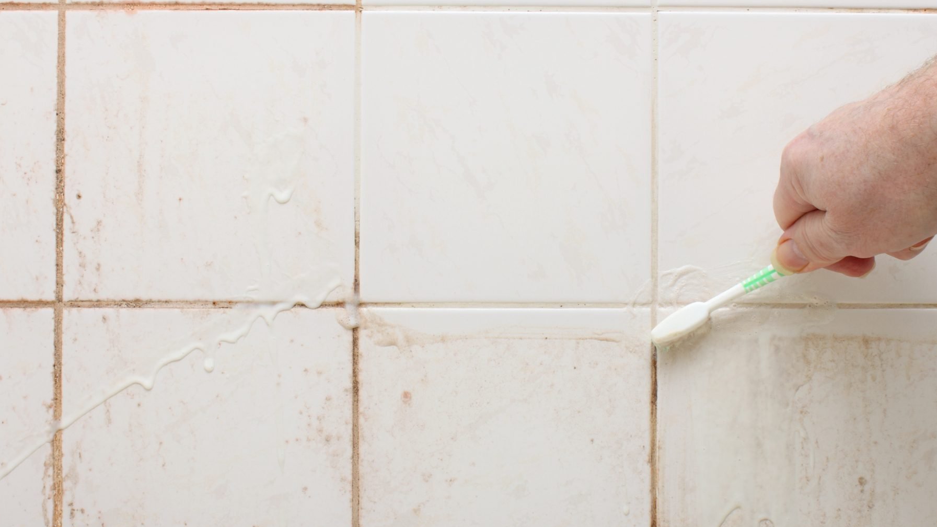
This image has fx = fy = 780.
How far is the discolored tile at column 207, row 455 away from the white ceramic tile at column 207, row 152, in mm? Digits only. 154
